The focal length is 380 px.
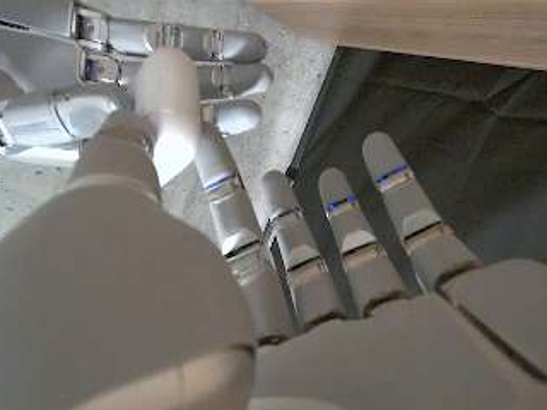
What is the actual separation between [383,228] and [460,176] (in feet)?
0.501

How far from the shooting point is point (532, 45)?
17.54 inches

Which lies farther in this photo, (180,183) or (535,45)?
(180,183)

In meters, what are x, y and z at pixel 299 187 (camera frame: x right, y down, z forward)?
(0.061, -0.035, 0.867)

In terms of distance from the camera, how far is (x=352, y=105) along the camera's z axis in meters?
0.776

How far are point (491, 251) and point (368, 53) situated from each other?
42.6 cm

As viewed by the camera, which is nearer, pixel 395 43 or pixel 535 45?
pixel 535 45

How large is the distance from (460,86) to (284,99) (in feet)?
1.250

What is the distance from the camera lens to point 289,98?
0.870m

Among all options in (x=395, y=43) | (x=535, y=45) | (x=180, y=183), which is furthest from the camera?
(x=180, y=183)

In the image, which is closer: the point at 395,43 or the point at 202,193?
the point at 395,43

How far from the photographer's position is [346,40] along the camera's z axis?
0.731m

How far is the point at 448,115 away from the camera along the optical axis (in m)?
0.605

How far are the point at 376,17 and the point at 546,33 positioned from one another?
0.745ft

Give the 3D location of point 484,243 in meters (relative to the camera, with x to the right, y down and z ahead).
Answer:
(0.300, 0.051, 0.530)

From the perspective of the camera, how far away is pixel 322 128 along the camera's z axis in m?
0.836

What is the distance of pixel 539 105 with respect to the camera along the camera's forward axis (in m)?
0.504

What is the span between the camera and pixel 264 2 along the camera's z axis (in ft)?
2.364

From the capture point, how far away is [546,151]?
1.605 ft

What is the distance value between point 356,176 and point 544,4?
40.6 cm

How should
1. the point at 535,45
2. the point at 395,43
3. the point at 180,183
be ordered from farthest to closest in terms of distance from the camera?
1. the point at 180,183
2. the point at 395,43
3. the point at 535,45

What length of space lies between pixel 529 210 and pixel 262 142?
53.8 centimetres

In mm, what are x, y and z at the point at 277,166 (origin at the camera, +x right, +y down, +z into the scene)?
(11, -81, 904)
